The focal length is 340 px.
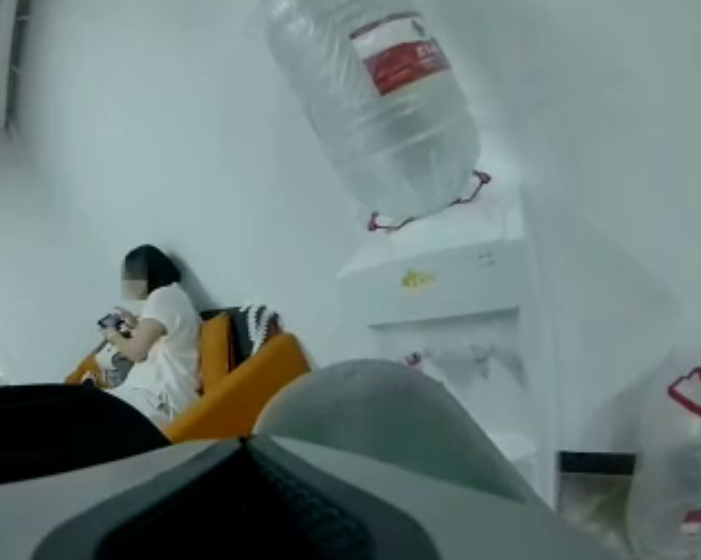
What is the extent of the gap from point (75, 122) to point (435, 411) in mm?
2025

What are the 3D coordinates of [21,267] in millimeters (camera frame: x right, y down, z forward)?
(-2510, -91, 1835)

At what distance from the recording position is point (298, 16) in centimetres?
44.1

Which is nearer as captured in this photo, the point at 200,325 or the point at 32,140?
the point at 200,325

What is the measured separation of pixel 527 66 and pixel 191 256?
1.252 meters

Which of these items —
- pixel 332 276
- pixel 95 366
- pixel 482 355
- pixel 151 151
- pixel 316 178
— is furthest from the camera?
pixel 95 366

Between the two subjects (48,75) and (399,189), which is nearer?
(399,189)

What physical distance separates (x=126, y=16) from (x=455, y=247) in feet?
4.360

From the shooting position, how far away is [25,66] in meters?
1.317

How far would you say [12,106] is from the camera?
1.635 meters

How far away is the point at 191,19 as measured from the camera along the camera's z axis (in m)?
0.763

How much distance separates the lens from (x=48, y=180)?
1795 millimetres

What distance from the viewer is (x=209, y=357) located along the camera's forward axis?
3.908 ft

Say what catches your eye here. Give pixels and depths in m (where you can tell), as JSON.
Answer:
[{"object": "upturned bottle", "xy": [377, 77], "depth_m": 0.445}, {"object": "water dispenser", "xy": [453, 296]}]

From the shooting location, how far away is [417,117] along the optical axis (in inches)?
18.44

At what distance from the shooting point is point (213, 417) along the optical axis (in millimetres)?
883

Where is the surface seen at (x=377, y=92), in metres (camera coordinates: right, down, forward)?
(0.048, -0.260, 0.453)

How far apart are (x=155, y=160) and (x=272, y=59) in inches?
27.18
